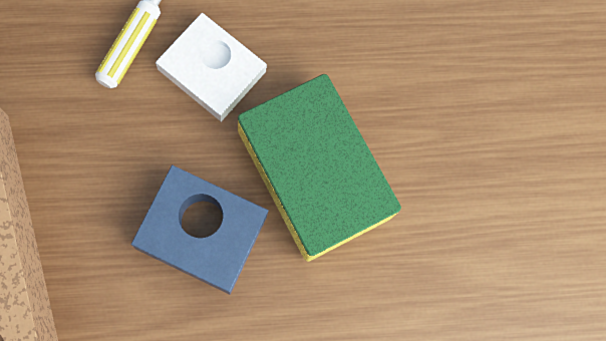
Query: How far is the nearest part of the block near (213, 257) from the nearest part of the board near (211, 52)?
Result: 0.05m
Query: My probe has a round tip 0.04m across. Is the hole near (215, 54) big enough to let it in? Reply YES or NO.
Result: NO
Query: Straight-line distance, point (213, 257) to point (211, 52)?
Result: 0.16m
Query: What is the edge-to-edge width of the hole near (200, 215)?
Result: 0.03m
